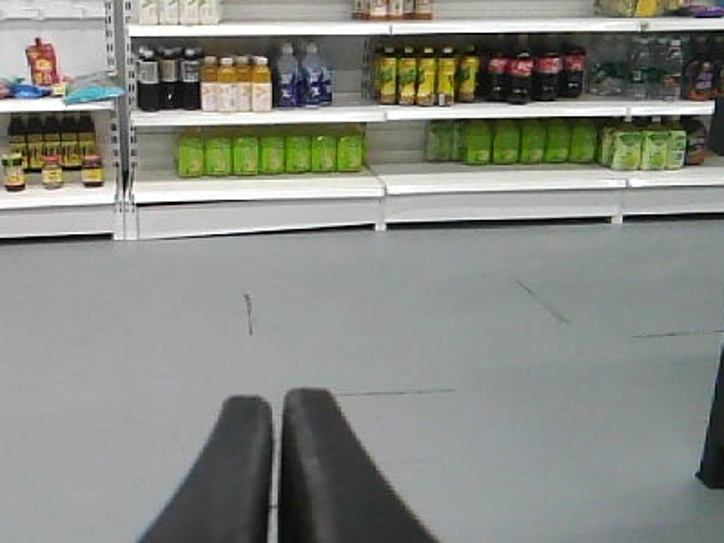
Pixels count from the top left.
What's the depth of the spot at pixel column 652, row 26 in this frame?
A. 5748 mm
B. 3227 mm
B.
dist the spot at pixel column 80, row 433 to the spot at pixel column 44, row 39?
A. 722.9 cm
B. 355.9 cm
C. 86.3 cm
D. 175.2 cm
D.
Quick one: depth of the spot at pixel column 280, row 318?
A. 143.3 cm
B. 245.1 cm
B.
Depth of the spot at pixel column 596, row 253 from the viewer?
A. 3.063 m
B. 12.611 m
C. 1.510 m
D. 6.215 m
A.
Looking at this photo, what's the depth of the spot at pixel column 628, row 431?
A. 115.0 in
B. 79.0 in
B.
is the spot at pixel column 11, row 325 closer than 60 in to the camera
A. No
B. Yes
A.
